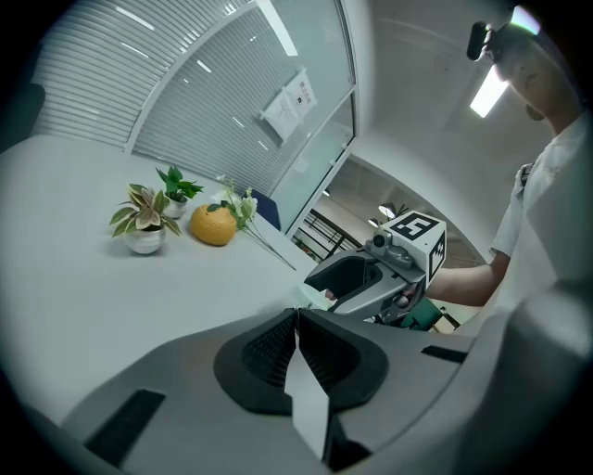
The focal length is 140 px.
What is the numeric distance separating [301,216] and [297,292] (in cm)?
209.3

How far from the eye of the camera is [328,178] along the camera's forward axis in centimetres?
204.7

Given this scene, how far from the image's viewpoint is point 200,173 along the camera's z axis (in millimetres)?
668

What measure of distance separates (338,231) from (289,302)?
203.9 cm

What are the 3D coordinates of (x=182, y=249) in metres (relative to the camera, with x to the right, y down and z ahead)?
(-0.196, 0.017, 0.205)

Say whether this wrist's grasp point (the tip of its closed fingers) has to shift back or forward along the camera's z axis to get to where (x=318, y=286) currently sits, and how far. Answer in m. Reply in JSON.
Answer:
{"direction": "forward", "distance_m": 0.075}

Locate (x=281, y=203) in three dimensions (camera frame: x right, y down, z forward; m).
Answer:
(-0.177, -0.438, 1.669)

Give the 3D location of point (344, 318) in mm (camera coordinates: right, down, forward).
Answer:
(33, 54, 85)

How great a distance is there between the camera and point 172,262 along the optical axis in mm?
170

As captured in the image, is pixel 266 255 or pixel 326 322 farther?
pixel 266 255

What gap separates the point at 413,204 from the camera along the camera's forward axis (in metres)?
2.422

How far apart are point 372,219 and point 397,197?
79.7 centimetres

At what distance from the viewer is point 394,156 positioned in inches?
70.48

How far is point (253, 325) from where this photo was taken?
7.5 centimetres

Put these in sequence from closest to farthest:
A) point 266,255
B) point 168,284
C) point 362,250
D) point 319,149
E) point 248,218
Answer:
point 168,284 → point 362,250 → point 266,255 → point 248,218 → point 319,149

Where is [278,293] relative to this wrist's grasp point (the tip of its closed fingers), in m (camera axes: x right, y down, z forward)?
(-0.043, 0.057, 0.164)

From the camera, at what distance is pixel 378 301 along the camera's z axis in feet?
0.413

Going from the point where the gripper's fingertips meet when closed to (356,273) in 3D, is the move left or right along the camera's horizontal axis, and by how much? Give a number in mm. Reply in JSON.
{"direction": "right", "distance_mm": 84}

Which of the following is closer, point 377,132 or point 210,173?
point 210,173

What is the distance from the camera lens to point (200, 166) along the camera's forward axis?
64.1 centimetres

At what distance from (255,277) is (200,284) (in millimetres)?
112

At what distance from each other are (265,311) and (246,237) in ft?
0.815

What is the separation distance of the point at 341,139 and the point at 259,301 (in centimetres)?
230.9

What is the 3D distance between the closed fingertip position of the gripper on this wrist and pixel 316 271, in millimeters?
83

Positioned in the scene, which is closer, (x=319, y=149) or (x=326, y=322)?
(x=326, y=322)

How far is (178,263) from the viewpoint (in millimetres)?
176

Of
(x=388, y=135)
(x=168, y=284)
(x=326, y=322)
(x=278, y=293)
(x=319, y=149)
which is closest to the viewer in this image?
(x=326, y=322)
